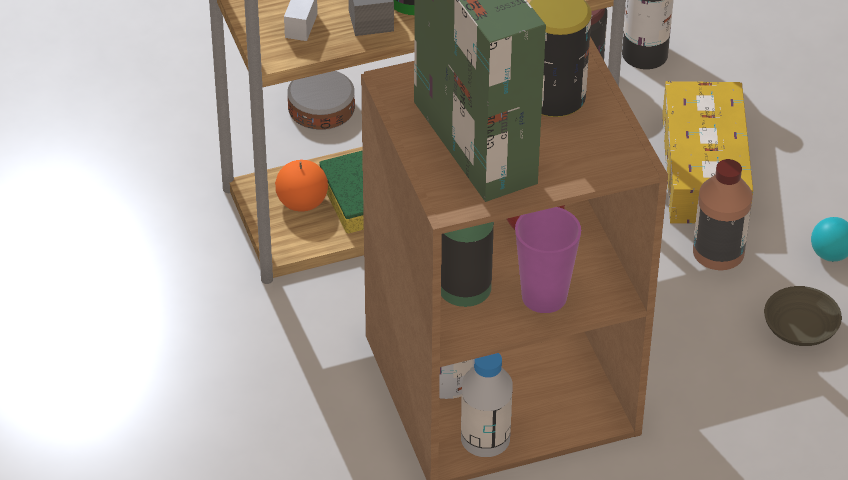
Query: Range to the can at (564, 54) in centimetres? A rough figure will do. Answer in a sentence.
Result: In camera coordinates, the can at (564, 54) has a depth of 260 centimetres.
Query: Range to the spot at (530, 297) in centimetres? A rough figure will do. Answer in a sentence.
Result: In camera coordinates, the spot at (530, 297) has a depth of 274 centimetres.
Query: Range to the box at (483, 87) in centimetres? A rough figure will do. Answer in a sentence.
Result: In camera coordinates, the box at (483, 87) has a depth of 248 centimetres.
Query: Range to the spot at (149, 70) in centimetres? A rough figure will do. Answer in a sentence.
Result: In camera coordinates, the spot at (149, 70) has a depth of 333 centimetres.
